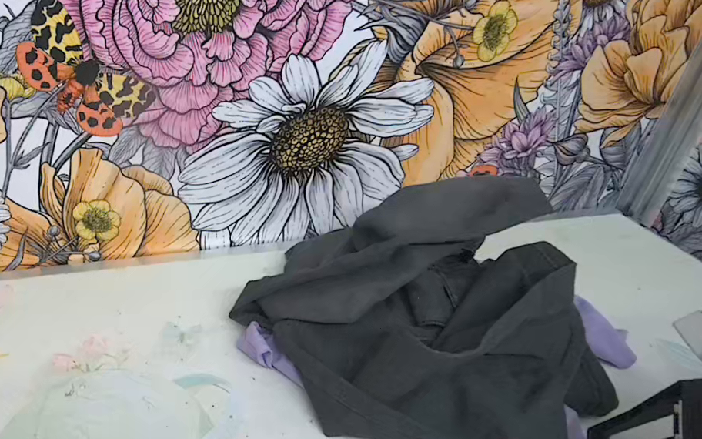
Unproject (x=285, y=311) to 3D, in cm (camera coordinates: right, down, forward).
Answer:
(-6.7, 8.6, 52.1)

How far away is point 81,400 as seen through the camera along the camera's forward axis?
425 millimetres

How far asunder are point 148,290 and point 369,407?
0.279 m

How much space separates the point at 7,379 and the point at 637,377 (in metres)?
0.630

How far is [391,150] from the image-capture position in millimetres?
754

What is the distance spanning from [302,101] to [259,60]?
76 millimetres

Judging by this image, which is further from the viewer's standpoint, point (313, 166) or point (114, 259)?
point (313, 166)

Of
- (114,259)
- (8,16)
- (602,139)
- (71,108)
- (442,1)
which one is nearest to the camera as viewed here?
(8,16)

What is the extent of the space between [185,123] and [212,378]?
0.282 m

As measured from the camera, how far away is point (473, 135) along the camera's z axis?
80.8 centimetres

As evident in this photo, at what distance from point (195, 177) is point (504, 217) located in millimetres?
339

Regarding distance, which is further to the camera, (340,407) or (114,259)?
(114,259)

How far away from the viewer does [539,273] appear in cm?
58.2

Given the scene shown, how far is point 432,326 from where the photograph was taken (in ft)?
1.693

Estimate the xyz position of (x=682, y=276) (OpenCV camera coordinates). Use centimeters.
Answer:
(39.3, 7.2, 82.3)

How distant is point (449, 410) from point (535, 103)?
19.44 inches

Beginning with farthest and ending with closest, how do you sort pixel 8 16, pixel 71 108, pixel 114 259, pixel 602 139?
pixel 602 139
pixel 114 259
pixel 71 108
pixel 8 16

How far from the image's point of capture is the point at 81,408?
1.368 ft

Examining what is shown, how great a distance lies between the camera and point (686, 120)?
3.098 ft

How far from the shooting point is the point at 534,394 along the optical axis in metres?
0.494

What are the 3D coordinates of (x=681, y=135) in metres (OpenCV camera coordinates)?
(0.449, -0.109, 0.953)

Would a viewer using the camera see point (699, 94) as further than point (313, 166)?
Yes

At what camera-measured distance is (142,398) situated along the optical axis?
1.465 feet
